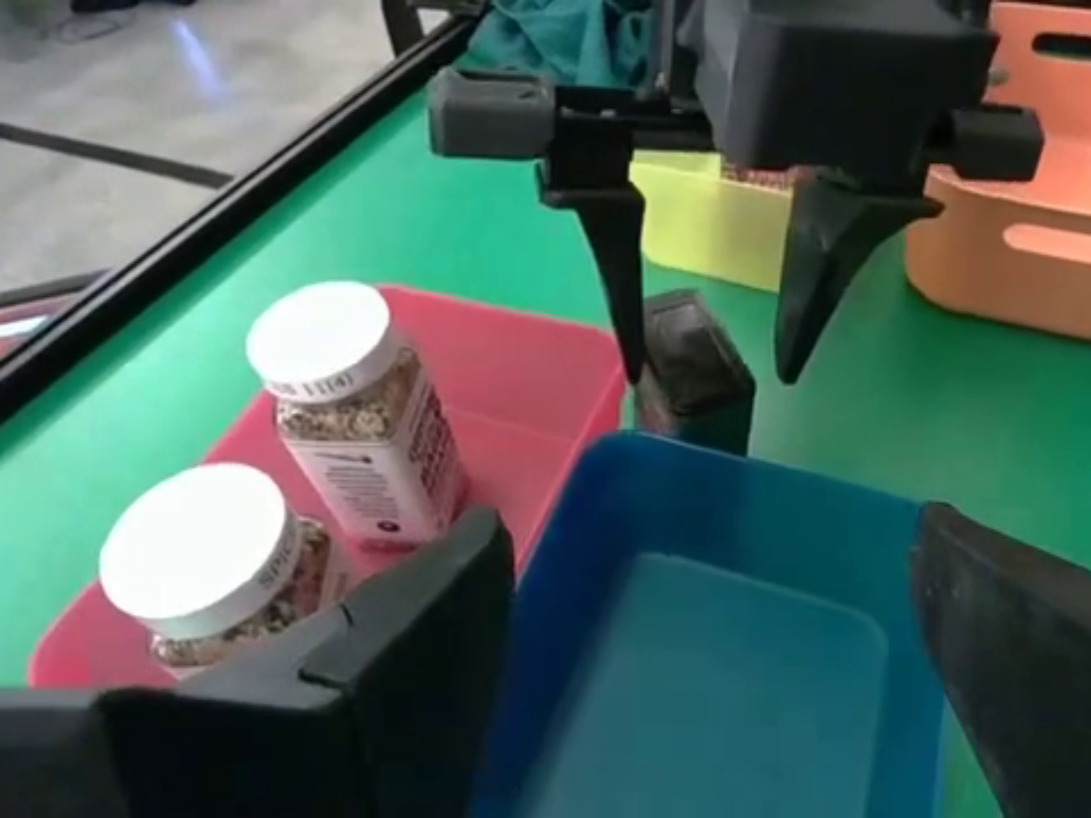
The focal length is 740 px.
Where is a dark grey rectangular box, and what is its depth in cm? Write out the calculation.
Location: (694, 373)
Edge pixels: (646, 364), (750, 375)
Size in pixels = sqrt((750 - 646)^2 + (375 - 364)^2) = 105 px
Physical size ≈ 3.6 cm
Depth = focal length * physical size / size in pixels = 740 * 3.6 / 105 = 25.4 cm
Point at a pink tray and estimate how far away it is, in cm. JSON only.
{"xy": [521, 398], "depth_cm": 32.6}
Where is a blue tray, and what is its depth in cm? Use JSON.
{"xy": [701, 660], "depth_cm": 26.9}
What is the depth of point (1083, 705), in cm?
7.0
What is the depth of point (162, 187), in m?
2.011
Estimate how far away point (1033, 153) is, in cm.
21.4
